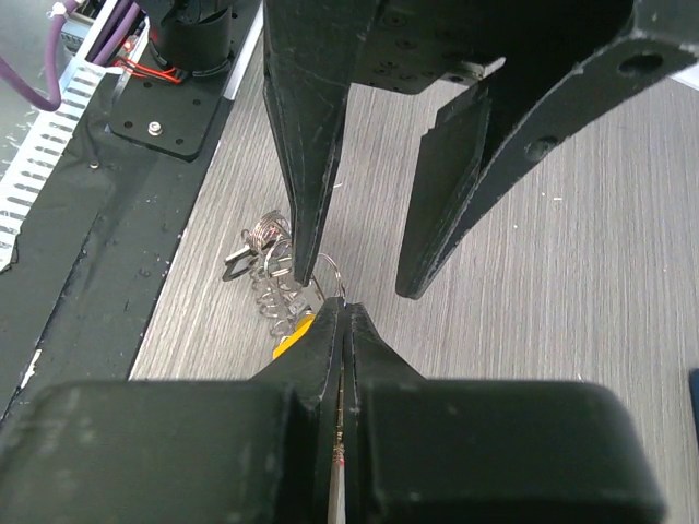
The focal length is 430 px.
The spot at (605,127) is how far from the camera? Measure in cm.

48.9 centimeters

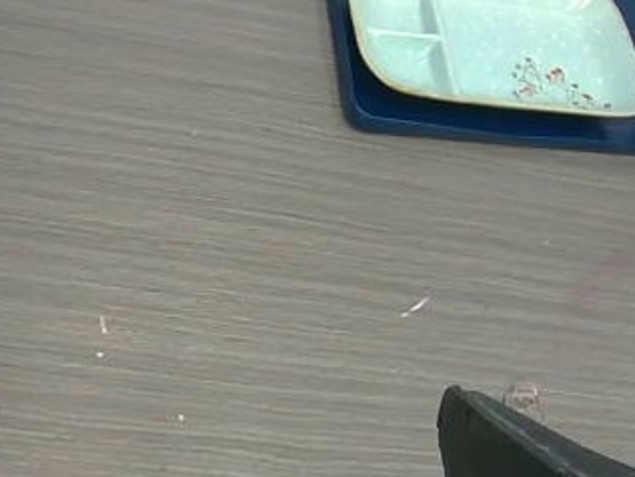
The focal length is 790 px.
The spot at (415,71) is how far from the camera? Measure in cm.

55.4 centimeters

